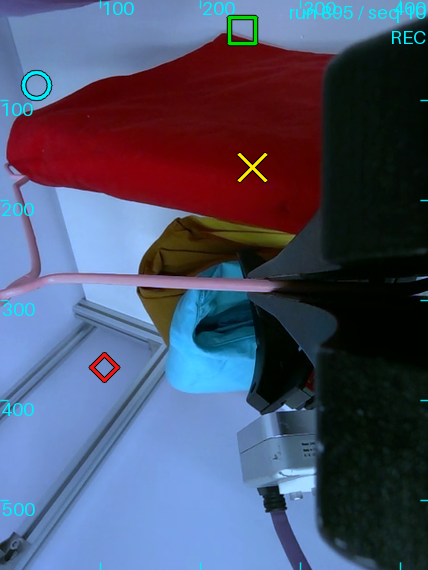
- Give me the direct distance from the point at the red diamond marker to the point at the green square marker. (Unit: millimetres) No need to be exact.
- It's about 737 millimeters.
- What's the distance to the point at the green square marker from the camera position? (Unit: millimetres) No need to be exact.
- 393 millimeters from the camera.
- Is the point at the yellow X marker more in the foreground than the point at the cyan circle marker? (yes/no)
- yes
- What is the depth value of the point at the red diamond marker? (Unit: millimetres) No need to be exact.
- It's about 847 millimeters away.
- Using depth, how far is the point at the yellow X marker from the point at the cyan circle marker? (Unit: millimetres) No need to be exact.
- Around 556 millimeters, point to point.
